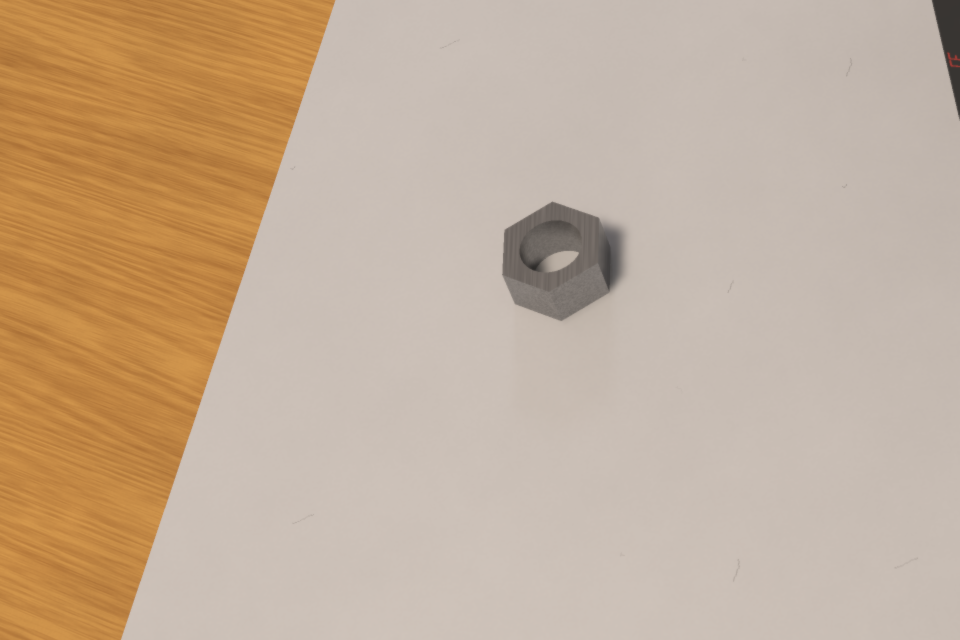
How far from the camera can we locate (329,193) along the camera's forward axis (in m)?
0.670

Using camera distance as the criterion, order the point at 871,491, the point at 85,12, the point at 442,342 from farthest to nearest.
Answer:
the point at 85,12, the point at 442,342, the point at 871,491

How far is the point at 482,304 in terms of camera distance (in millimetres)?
643

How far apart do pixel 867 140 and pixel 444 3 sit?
10.4 cm

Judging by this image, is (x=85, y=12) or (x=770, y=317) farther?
(x=85, y=12)

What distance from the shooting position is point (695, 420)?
61.3cm

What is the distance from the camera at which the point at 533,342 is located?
2.080ft

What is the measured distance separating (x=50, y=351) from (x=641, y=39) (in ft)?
1.325

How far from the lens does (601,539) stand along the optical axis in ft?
1.979

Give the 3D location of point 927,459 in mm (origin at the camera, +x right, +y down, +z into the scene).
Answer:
(82, 26, 595)

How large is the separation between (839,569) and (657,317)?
0.230 ft

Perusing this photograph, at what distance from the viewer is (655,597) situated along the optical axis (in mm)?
593

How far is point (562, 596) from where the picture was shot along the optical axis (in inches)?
23.55

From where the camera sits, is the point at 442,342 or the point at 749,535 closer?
the point at 749,535

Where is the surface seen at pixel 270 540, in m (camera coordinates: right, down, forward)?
(-0.040, 0.042, 0.623)

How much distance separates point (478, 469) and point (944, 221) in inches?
4.01

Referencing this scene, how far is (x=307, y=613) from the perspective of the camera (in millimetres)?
611

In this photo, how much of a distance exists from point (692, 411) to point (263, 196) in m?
0.450

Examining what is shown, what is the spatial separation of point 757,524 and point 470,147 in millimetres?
115

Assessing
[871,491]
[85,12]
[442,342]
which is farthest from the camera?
[85,12]

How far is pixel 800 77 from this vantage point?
655 mm

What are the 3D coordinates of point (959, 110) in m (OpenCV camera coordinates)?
(0.092, -0.040, 0.622)

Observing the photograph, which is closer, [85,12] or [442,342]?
[442,342]
